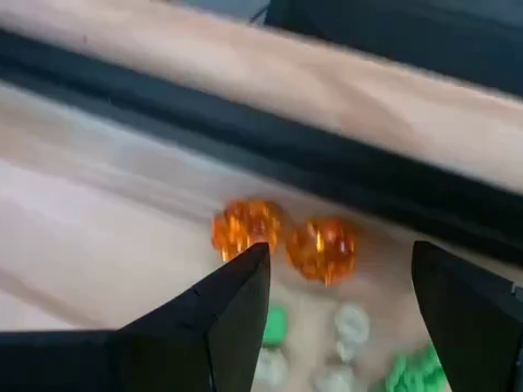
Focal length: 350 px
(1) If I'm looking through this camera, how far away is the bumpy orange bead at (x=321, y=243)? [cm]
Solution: That's 11.7 centimeters.
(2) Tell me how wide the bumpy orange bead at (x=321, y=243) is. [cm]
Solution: It's about 2.3 centimeters across.
